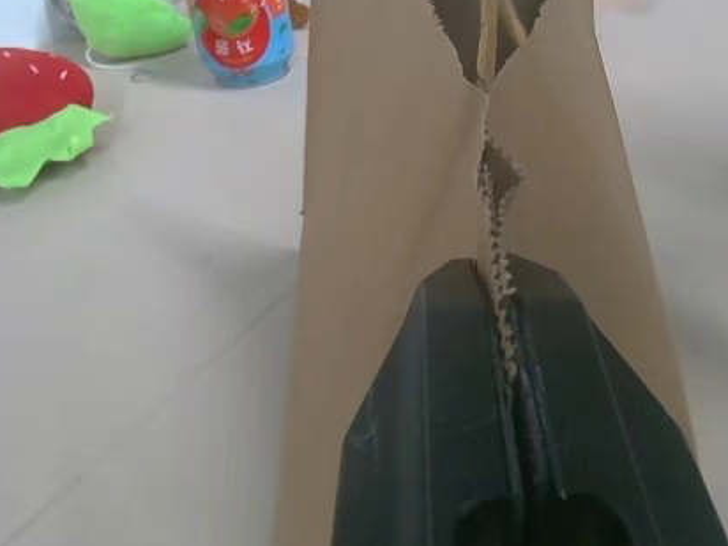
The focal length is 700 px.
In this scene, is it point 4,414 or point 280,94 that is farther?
point 280,94

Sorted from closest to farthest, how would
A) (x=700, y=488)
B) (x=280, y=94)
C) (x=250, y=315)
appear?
(x=700, y=488), (x=250, y=315), (x=280, y=94)

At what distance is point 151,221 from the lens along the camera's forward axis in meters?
0.352

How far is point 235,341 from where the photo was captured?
274 millimetres

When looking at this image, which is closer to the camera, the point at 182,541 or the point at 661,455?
the point at 661,455

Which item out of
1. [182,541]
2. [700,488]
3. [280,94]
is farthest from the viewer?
[280,94]

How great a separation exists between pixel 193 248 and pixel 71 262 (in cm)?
5.6

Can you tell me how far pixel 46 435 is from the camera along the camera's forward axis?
0.248m

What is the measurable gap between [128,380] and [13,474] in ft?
0.152

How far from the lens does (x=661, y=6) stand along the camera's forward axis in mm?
521

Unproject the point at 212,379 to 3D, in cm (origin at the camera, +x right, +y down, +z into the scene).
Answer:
(-5.4, 3.8, 26.0)

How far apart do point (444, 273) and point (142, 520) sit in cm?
17.2

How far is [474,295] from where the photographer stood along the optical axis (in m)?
0.076

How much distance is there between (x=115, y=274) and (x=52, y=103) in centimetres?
14.3

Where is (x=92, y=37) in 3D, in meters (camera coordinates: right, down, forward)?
(-0.193, -0.168, 0.511)

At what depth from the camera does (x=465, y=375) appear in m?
0.066

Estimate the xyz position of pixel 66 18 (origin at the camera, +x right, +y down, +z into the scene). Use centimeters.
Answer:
(-23.0, -19.8, 55.6)

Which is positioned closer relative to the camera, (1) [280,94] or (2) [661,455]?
(2) [661,455]

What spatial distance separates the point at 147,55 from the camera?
521 millimetres

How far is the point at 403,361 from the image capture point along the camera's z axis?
0.226 ft

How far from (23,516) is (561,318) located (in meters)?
0.207

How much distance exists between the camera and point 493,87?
0.096 m

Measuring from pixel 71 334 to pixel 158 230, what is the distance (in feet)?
0.242
